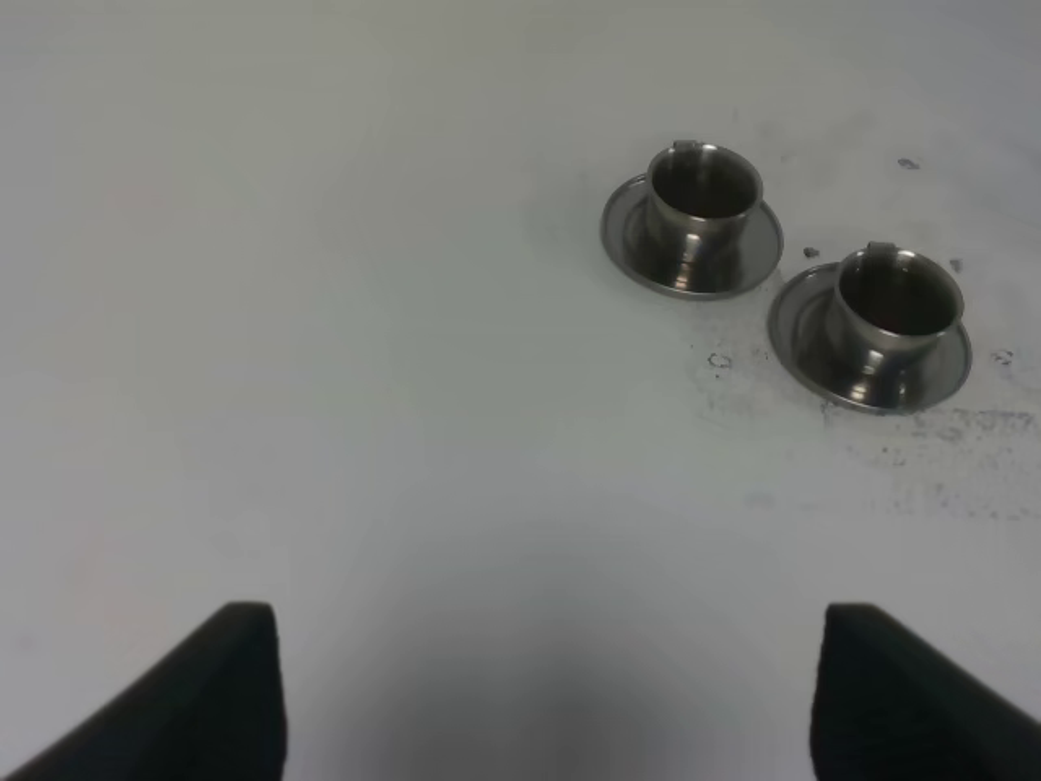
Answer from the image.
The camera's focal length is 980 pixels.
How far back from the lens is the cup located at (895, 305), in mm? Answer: about 465 millimetres
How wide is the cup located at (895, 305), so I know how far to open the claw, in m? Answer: about 0.062 metres
